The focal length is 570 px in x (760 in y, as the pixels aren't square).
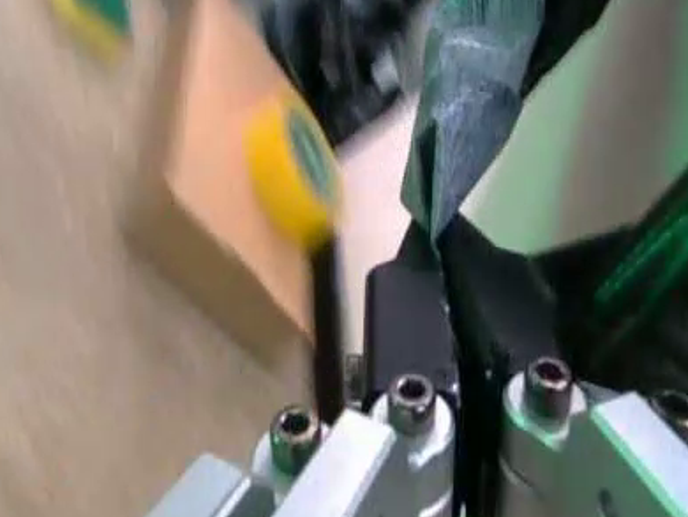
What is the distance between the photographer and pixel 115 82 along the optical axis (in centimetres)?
53.0

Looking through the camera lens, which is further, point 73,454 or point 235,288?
point 235,288

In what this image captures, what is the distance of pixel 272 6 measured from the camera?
0.92m

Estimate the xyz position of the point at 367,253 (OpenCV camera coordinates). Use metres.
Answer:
(0.030, -0.005, 0.707)

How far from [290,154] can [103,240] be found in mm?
190

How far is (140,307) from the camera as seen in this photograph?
470 millimetres

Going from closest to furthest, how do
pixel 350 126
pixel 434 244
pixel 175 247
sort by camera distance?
pixel 434 244
pixel 175 247
pixel 350 126

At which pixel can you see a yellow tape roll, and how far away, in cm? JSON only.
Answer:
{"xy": [293, 172], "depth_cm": 57.0}

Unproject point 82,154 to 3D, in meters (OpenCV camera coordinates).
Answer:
(-0.209, -0.063, 0.467)

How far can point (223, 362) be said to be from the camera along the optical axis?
1.752 ft

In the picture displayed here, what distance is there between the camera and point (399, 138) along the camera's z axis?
2.502ft

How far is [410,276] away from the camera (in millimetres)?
126

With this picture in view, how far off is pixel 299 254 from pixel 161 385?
0.19 m

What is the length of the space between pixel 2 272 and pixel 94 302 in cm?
6.9

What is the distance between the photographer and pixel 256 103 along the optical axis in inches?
25.41

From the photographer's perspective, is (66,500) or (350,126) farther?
(350,126)

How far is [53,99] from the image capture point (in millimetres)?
459

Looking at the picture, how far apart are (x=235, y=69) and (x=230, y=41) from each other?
0.097 feet
